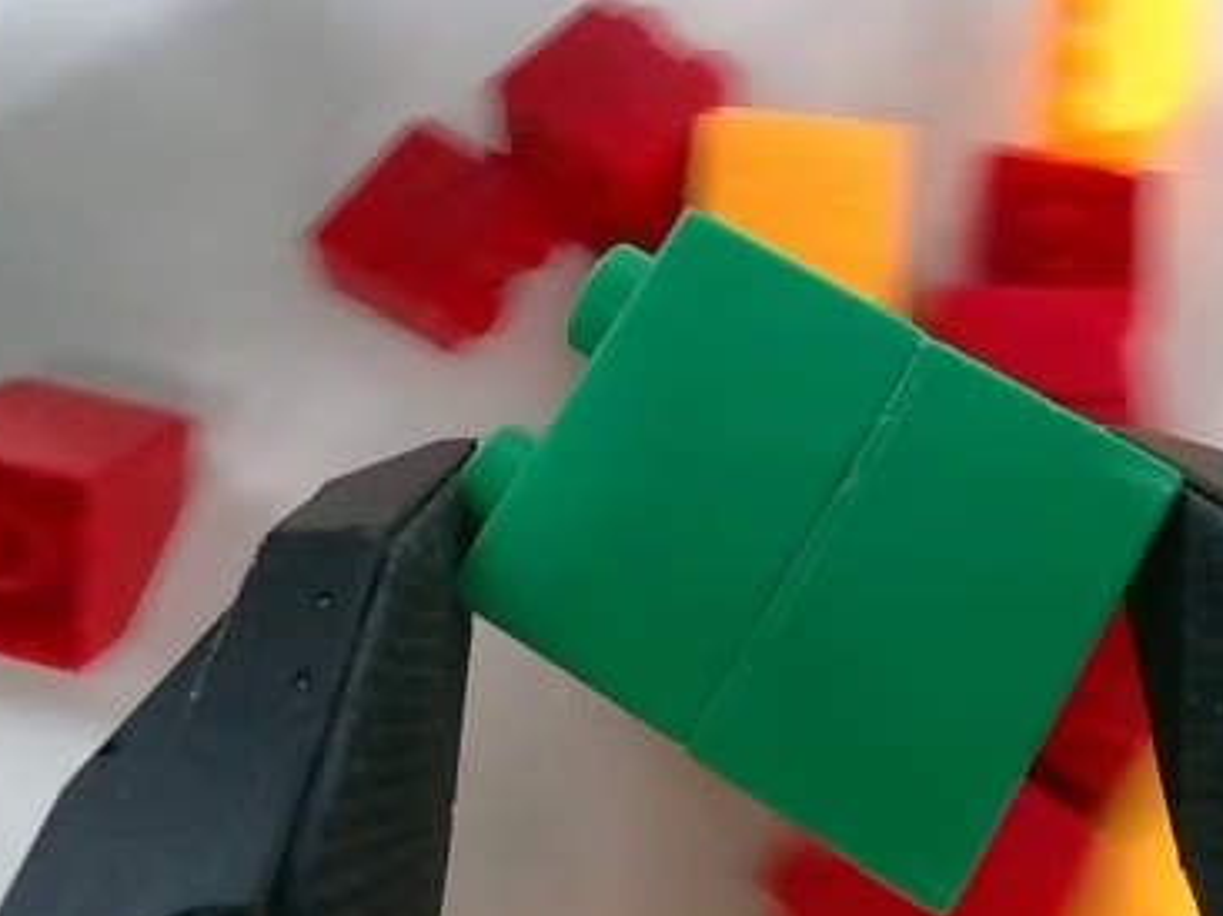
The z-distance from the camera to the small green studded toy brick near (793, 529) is 8.9 cm.
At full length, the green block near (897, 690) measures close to 3.3 cm.
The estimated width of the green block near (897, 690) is 2.0 cm.
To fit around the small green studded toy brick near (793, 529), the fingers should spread 3.9 cm.
